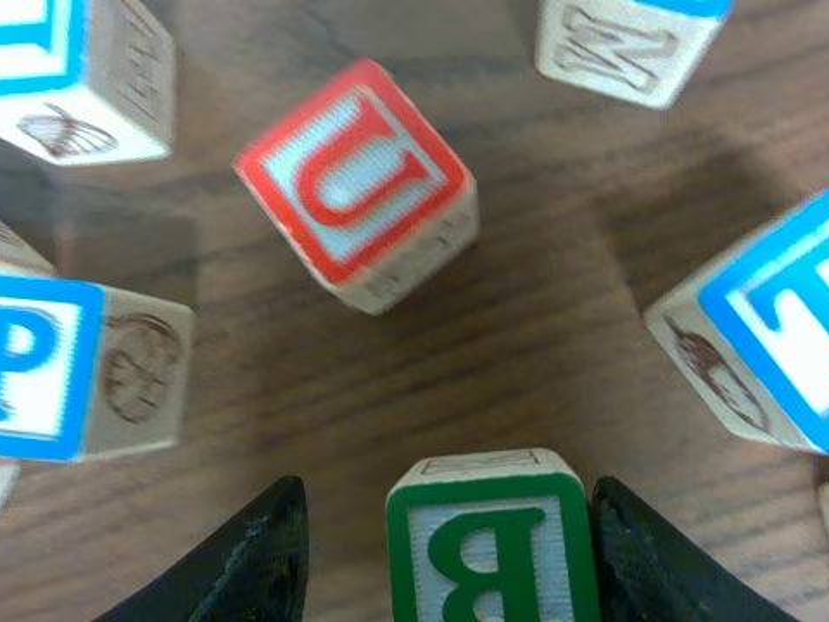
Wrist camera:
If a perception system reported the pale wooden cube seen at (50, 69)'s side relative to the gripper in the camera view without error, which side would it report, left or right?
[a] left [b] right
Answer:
[a] left
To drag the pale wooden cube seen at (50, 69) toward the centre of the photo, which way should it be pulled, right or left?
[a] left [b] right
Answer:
[b] right
